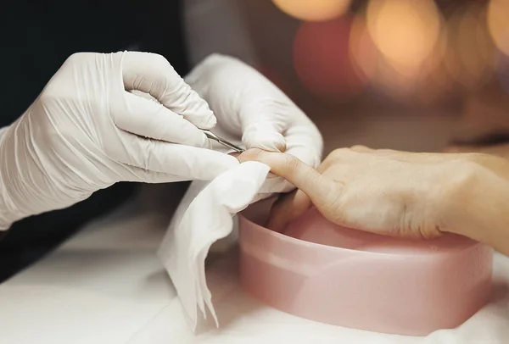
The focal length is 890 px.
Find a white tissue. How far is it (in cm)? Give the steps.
Location: (205, 231)
Endpoints: (187, 319), (241, 163)
Span in the image = √((241 - 187)² + (319 - 163)²) = 165 px
True span ≈ 11.3 cm
Distance = focal length × true span / span in the image = 890 × 11.3 / 165 = 61.0 cm
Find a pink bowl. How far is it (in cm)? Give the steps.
Location: (363, 275)
Endpoints: (241, 258), (489, 292)
Span in the image = √((489 - 241)² + (292 - 258)²) = 250 px
True span ≈ 17.2 cm
Distance = focal length × true span / span in the image = 890 × 17.2 / 250 = 61.2 cm
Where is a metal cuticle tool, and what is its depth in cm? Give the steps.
Location: (222, 141)
Endpoints: (202, 130), (243, 151)
Span in the image = √((243 - 202)² + (151 - 130)²) = 46 px
True span ≈ 3.4 cm
Distance = focal length × true span / span in the image = 890 × 3.4 / 46 = 65.8 cm
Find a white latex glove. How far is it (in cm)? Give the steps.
Location: (255, 112)
Endpoints: (201, 63), (316, 164)
Span in the image = √((316 - 201)² + (164 - 63)²) = 153 px
True span ≈ 12.6 cm
Distance = focal length × true span / span in the image = 890 × 12.6 / 153 = 73.3 cm
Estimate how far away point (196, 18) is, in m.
0.86
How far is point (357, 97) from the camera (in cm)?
87.2
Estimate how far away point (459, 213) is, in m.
0.59
